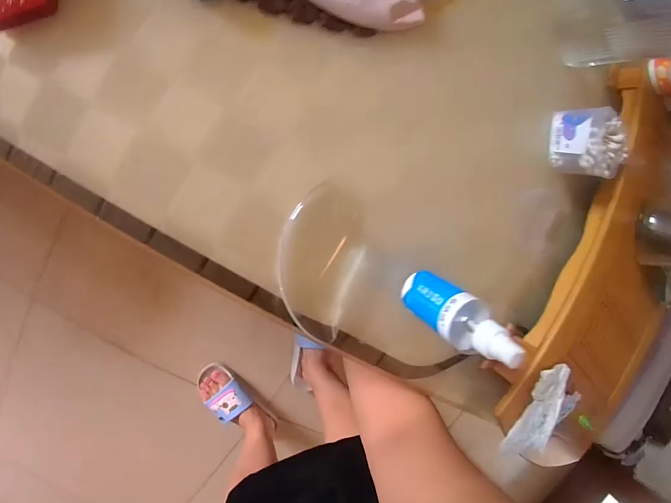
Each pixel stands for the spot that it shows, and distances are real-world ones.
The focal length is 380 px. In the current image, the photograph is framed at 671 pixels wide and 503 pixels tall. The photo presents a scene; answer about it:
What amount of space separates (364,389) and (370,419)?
0.115ft

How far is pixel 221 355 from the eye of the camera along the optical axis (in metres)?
0.752

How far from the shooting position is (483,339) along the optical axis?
0.232 m

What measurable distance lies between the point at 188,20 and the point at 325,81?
11.6 centimetres

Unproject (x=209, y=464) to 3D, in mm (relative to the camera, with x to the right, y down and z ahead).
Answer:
(-298, 558, 820)

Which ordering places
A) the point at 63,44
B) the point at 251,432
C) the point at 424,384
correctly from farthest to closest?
the point at 251,432, the point at 424,384, the point at 63,44

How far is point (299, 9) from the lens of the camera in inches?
9.64

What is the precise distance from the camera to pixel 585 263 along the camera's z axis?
0.334m

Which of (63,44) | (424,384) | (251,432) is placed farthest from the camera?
(251,432)

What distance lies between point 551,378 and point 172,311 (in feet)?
2.182

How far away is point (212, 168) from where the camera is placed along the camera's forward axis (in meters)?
0.257

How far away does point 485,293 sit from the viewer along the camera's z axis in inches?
14.37

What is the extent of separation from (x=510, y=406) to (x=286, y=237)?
28.0 cm

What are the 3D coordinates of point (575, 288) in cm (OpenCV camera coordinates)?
(25.4, 3.7, 33.1)

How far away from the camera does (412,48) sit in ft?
0.955

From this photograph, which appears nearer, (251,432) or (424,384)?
(424,384)

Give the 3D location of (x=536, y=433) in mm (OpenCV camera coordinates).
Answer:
(247, 206, 358)

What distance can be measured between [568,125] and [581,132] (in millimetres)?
20

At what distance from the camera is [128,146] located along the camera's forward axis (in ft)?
0.763

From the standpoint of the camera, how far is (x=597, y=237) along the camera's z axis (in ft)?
1.097

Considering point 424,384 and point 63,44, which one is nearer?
point 63,44

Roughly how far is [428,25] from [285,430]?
0.868 metres
